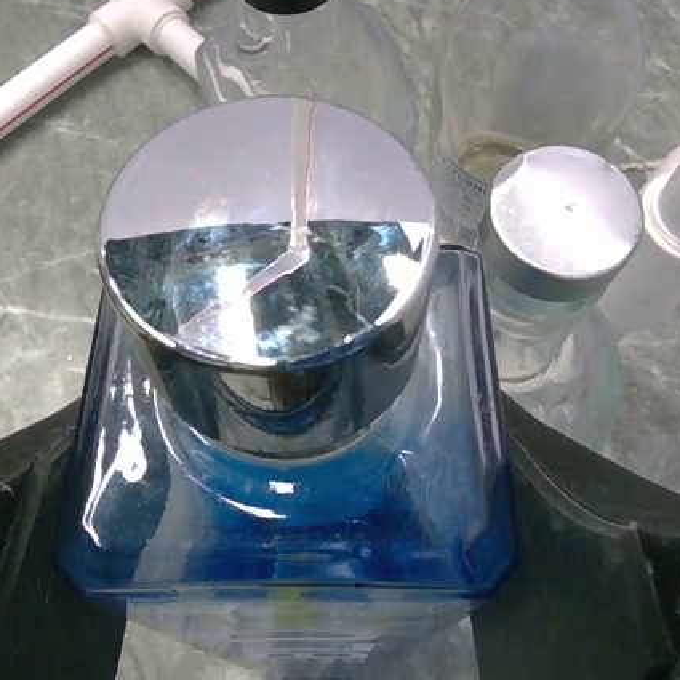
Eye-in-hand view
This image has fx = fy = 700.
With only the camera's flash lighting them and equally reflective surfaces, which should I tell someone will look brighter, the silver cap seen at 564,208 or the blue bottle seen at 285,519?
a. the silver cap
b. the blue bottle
b.

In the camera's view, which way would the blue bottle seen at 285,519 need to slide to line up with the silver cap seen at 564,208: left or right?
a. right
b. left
a.

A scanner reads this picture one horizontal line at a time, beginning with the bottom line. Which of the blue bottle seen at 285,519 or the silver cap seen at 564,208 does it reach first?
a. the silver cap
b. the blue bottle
b.

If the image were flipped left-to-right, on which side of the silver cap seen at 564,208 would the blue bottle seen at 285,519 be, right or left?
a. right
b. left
a.

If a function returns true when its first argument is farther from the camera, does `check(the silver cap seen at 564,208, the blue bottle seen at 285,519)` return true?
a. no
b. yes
b.

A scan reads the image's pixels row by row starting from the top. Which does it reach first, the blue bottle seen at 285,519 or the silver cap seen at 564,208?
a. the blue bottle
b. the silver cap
b.

